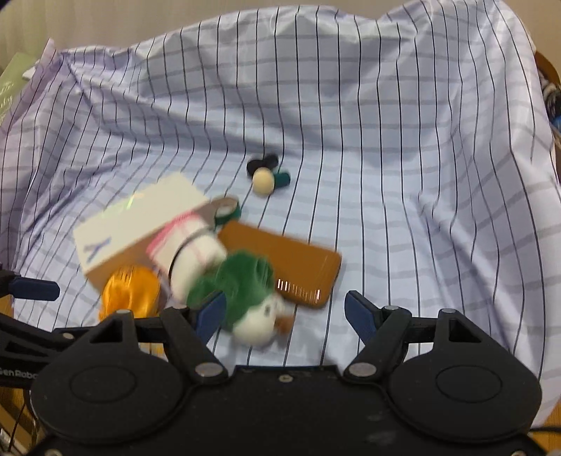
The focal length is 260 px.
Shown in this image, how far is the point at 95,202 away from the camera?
1.218ft

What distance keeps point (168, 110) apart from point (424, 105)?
1.456 feet

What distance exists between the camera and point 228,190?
409 mm

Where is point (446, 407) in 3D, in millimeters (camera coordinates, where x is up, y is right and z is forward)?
(-37, 33, 38)

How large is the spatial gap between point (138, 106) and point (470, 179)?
1.843 feet

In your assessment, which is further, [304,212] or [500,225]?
[304,212]

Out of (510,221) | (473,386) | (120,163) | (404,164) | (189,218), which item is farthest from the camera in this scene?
(120,163)

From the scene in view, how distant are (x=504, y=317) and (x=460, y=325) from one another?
0.180 meters

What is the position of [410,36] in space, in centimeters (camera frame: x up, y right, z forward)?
(31.5, 19.8, 30.1)

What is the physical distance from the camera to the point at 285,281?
272 mm

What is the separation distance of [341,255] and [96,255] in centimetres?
28.5

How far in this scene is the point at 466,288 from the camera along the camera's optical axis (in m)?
0.254

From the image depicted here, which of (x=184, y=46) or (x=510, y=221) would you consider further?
(x=184, y=46)

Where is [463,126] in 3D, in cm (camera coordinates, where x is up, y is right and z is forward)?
(15.0, 25.1, 29.1)

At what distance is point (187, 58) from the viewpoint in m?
0.368

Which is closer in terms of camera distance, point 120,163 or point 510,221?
point 510,221

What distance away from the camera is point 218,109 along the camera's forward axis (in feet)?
1.407

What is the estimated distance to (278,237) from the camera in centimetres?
31.3

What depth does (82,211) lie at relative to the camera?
1.149ft

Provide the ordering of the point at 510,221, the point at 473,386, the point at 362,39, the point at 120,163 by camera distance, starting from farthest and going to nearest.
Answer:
the point at 120,163 > the point at 362,39 > the point at 510,221 > the point at 473,386

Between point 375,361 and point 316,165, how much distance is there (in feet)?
1.369

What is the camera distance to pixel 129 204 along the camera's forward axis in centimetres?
30.2

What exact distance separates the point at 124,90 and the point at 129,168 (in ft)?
0.528
